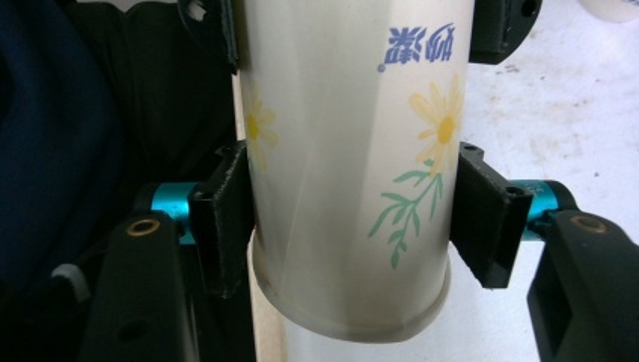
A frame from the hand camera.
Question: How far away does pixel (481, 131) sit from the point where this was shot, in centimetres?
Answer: 20.1 centimetres

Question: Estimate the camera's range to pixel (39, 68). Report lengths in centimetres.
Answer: 22.5 centimetres

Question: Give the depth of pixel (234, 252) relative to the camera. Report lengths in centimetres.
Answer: 8.6 centimetres

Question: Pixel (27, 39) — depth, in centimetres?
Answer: 22.7 centimetres

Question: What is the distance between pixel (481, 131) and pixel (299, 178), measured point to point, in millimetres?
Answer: 162 millimetres

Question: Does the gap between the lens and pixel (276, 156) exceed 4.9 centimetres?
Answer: yes

